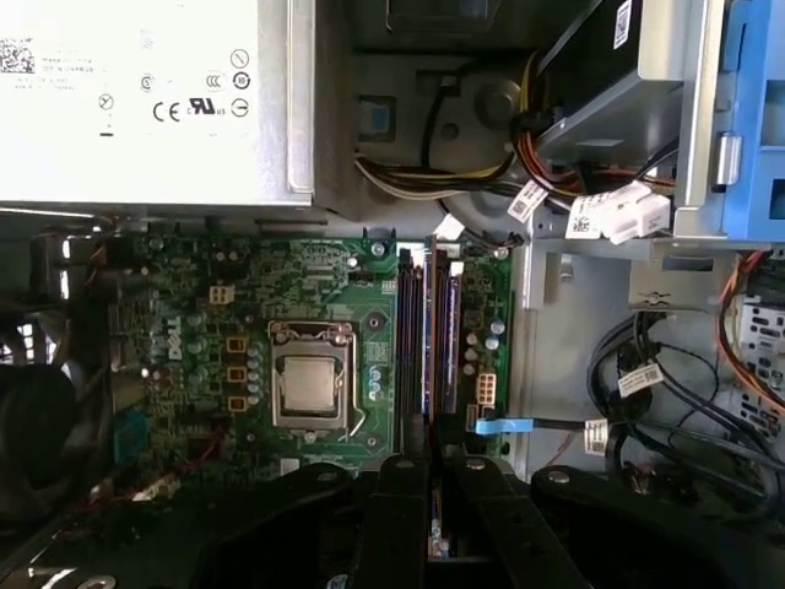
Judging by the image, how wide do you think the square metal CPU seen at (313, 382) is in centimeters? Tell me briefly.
Something like 5.0 centimetres.
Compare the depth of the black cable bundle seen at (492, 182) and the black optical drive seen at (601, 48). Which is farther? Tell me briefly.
The black cable bundle is deeper.
